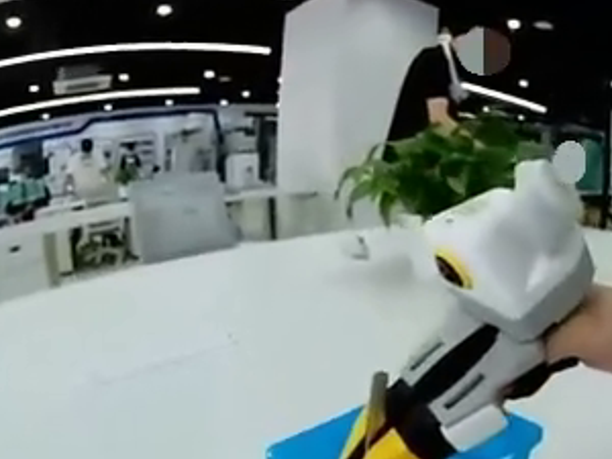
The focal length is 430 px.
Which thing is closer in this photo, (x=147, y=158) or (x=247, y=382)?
(x=247, y=382)

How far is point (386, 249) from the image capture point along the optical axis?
3.512ft

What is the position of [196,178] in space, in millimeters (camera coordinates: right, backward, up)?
(-500, -1909, 239)

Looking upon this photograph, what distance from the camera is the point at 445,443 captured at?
189 mm

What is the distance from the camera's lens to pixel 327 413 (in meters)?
0.386

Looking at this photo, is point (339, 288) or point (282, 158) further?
point (282, 158)

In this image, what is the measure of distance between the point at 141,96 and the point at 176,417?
17.485 ft

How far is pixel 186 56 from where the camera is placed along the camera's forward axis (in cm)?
500.0

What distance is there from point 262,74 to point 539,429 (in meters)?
5.426

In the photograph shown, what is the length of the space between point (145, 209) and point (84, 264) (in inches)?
125.70

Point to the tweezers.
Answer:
(374, 398)

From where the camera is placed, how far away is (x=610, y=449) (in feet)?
0.877

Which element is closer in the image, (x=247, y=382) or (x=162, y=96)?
(x=247, y=382)

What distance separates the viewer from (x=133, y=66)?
483.9 centimetres

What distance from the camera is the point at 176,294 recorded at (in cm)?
79.1

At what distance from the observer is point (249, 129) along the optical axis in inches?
203.44

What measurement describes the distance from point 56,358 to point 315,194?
273.0 cm

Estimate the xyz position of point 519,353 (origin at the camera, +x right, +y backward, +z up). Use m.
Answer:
(0.102, -0.182, -0.059)
